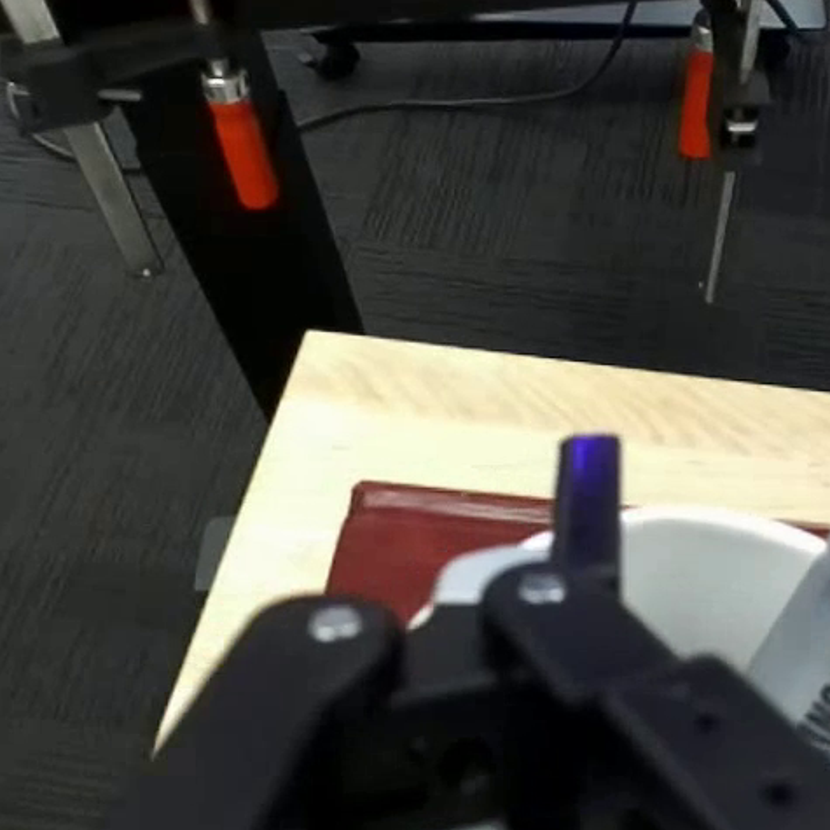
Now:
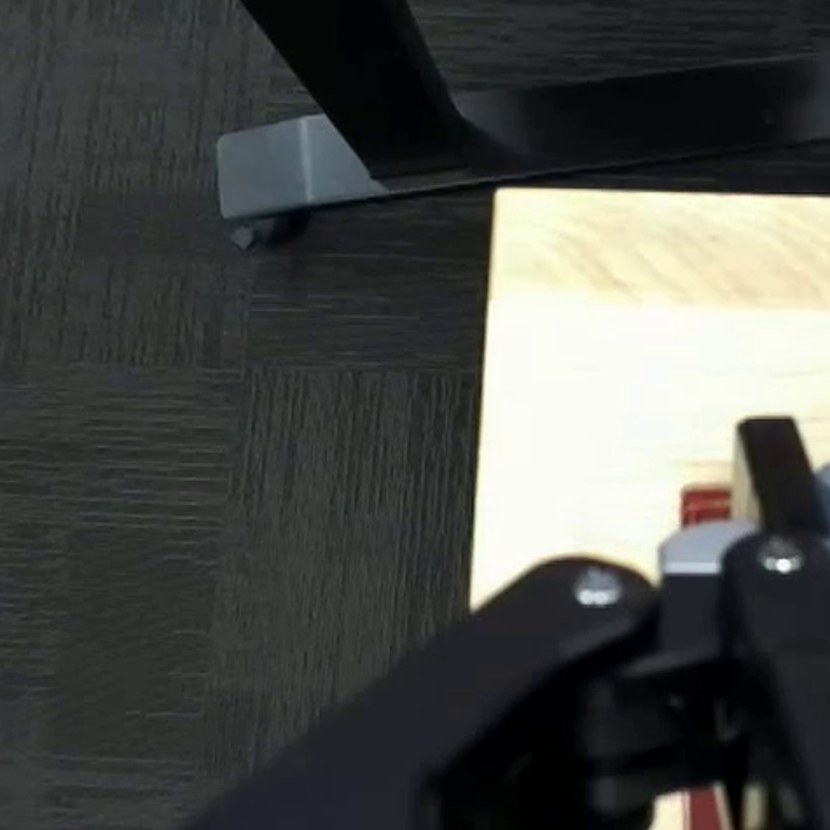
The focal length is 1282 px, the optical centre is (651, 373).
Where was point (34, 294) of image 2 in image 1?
[3, 647]
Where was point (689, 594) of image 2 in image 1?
on the gripper
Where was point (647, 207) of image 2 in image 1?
[409, 351]
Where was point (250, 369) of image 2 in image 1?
hidden
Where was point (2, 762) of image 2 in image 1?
out of view
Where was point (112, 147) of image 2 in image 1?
[115, 524]
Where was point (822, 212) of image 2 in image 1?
[533, 366]
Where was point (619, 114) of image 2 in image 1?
hidden
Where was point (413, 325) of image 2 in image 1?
hidden
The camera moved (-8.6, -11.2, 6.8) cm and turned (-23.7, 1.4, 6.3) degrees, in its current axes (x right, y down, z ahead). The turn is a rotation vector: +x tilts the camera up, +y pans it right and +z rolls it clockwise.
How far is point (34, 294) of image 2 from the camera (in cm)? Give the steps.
Same point in image 1: (3, 647)
Lens distortion: small
Corrected for the turn = (3, 647) rotated by (23.7, -1.4, -6.3) degrees = (-24, 182)
Shift in y = 182 − 294 = -112 px
Pixels from centre = 182 − 373 = -191 px
Depth = (focal length × move down − pixels from centre × move ahead) / shift = (1282 × (-11.2) − (-191) × 6.8) / (-112) = (-14358.4 − (-1298.8)) / (-112) = -13059.6 / (-112) = 116.6 cm
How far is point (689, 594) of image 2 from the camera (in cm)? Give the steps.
Same point in image 1: it moves with the camera, so can't triangulate
Estimated depth ≈ 12.9 cm
